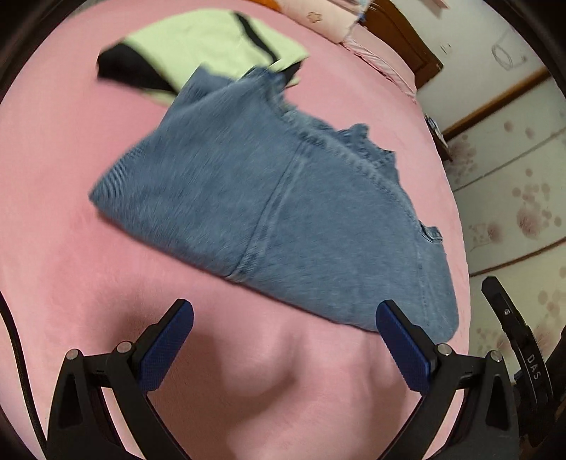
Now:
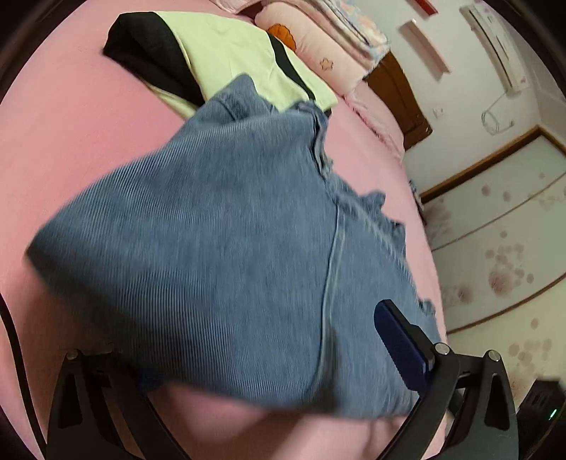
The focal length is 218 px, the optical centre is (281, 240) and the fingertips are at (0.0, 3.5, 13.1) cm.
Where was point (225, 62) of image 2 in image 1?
[192, 55]
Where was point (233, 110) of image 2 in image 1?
[197, 92]
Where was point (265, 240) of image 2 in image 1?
[223, 169]
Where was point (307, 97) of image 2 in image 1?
[268, 60]
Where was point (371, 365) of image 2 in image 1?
[334, 266]
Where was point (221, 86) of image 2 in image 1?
[188, 78]
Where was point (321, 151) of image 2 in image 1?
[279, 101]
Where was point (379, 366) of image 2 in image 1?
[344, 268]
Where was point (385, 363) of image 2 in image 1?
[354, 268]
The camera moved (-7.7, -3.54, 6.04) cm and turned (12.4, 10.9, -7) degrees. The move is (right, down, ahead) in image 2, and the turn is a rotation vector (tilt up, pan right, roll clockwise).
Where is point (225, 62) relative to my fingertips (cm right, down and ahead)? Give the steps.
Match in image 1: (192, 55)
Lens distortion: too large to triangulate
Depth ≈ 16.6 cm
Right of the camera ≈ -5.9 cm
Down from the camera ≈ -18.7 cm
Offset = (right, down, depth) − fingertips = (-5.9, -18.7, 16.6) − (0.0, 3.5, 13.1) = (-5.9, -22.2, 3.5) cm
Between the fingers? no
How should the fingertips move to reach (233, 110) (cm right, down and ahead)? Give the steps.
Match in image 1: (197, 92)
Lens distortion: too large to triangulate
Depth ≈ 14.0 cm
Right of the camera ≈ -3.6 cm
Down from the camera ≈ -9.8 cm
Offset = (right, down, depth) − fingertips = (-3.6, -9.8, 14.0) − (0.0, 3.5, 13.1) = (-3.6, -13.3, 0.9) cm
Between the fingers? no
